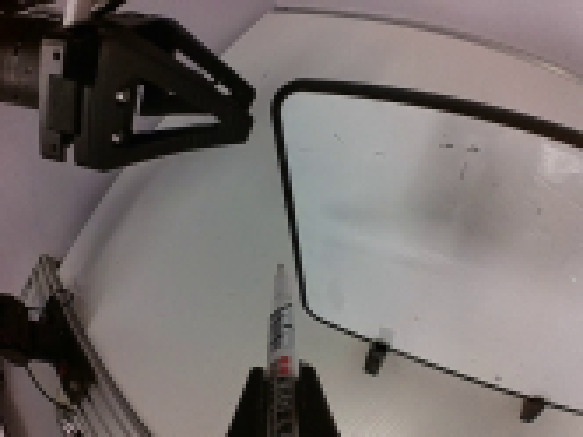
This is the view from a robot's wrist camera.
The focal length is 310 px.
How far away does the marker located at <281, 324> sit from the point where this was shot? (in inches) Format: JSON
{"value_in": 4.5}

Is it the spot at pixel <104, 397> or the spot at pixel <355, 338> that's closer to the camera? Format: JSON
{"value": "spot at pixel <355, 338>"}

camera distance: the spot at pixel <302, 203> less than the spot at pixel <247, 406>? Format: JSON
{"value": false}

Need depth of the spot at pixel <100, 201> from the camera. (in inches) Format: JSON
{"value_in": 21.5}

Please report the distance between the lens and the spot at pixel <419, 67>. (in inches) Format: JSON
{"value_in": 15.3}

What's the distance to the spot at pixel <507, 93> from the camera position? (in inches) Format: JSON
{"value_in": 12.6}

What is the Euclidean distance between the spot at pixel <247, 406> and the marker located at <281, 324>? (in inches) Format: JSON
{"value_in": 1.7}

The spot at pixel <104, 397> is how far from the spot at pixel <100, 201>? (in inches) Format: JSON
{"value_in": 14.6}

